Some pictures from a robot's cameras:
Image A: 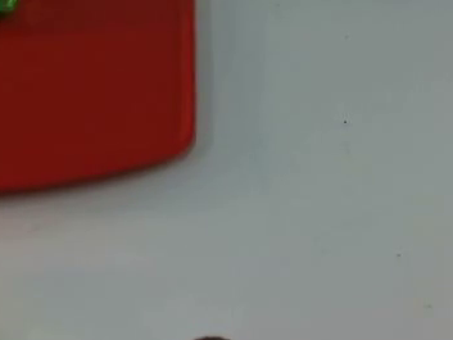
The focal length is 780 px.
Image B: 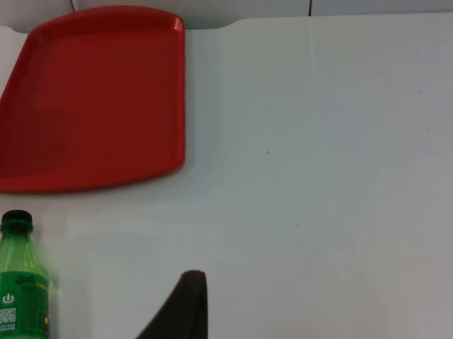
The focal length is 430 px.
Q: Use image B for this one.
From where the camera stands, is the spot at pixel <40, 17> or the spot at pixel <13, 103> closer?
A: spot at pixel <13, 103>
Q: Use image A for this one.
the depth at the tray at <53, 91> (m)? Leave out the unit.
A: 0.572
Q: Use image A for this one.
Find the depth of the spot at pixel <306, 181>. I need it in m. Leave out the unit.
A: 0.497
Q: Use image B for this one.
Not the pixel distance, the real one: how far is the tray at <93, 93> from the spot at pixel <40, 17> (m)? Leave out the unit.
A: 0.228
